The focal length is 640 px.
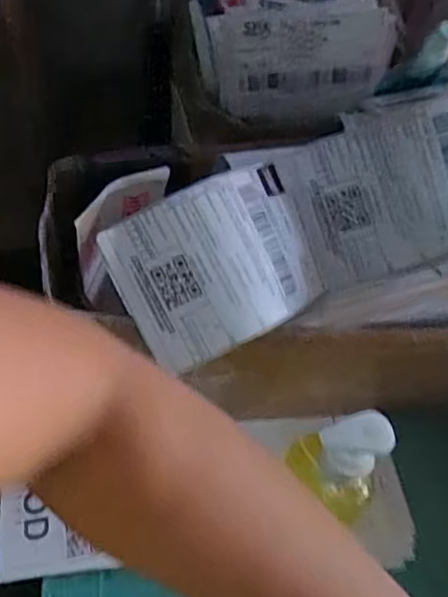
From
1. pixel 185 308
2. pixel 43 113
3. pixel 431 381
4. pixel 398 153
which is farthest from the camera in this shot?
pixel 43 113

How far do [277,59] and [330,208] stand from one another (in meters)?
0.109

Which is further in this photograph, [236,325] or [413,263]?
[413,263]

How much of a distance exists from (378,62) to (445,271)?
0.151 m

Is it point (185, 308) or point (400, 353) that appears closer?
point (185, 308)

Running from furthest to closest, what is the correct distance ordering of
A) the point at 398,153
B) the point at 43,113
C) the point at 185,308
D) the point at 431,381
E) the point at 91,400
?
the point at 43,113, the point at 431,381, the point at 398,153, the point at 185,308, the point at 91,400

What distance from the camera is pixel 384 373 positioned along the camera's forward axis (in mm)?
468

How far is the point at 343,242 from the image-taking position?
0.452 meters

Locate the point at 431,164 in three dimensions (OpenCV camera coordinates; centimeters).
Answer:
(13.5, -8.8, 43.5)

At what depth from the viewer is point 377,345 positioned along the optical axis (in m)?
0.425

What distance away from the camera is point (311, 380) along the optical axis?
466 millimetres

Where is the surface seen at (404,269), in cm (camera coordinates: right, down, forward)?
(12.1, -2.0, 44.9)

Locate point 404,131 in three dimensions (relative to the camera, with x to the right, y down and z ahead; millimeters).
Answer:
(117, -109, 430)

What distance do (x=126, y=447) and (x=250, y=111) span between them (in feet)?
1.078

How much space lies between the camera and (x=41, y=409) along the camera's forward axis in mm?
211

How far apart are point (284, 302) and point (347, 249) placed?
0.070 metres

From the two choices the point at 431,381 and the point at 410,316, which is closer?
the point at 410,316

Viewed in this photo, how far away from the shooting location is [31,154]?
655 mm

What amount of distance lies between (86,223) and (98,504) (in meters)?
0.210

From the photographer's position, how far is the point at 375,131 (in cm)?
43.1

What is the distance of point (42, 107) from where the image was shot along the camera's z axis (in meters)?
0.611

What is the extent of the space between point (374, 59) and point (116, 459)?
1.129 feet

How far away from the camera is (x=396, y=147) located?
17.02 inches
